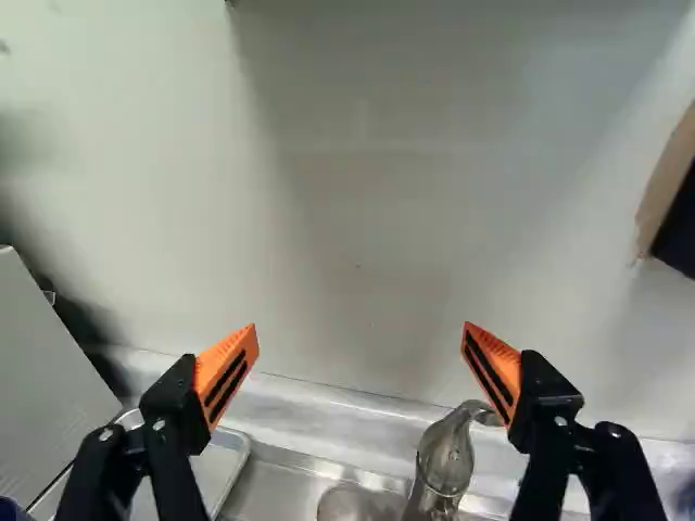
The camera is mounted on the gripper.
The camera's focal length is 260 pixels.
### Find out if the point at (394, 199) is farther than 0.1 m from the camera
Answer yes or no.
yes

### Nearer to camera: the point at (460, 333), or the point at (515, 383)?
The point at (515, 383) is closest.

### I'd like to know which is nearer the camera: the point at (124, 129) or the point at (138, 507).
The point at (124, 129) is closest.

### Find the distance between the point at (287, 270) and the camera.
About 0.299 m.

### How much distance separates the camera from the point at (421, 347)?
Approximately 0.314 m.

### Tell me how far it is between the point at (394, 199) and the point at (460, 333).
They're about 0.170 m apart.

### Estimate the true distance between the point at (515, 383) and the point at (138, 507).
It's about 0.493 m.

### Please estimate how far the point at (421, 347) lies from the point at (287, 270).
About 0.185 m apart.

